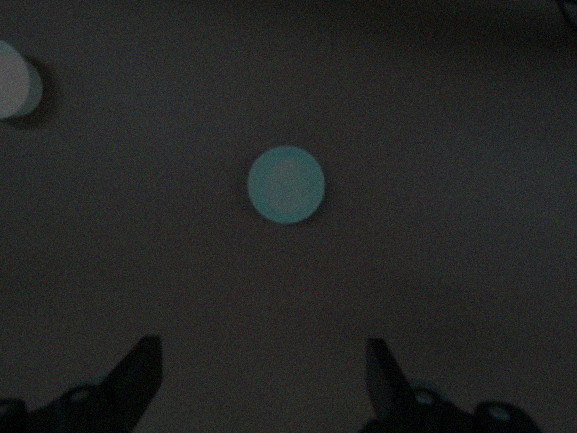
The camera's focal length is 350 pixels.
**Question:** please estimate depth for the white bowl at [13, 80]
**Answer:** 0.542m

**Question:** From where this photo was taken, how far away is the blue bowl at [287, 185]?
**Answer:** 0.583m

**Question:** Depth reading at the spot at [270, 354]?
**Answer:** 0.614m

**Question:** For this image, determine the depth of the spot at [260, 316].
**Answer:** 0.608m

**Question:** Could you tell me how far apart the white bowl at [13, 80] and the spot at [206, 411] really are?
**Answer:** 0.638m

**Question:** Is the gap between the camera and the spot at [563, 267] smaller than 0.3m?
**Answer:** no

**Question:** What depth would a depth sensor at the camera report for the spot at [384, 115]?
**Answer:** 0.574m

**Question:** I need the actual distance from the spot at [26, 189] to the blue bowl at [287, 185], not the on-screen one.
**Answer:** 0.448m

